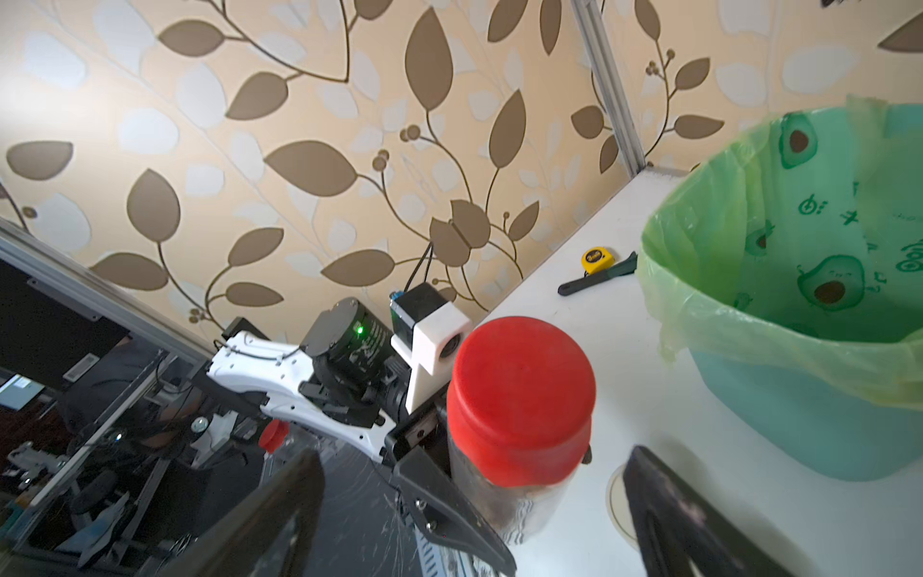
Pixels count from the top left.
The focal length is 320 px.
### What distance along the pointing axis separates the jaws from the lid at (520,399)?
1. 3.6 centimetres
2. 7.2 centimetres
1

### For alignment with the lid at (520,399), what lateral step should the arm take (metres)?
Right by 0.020 metres

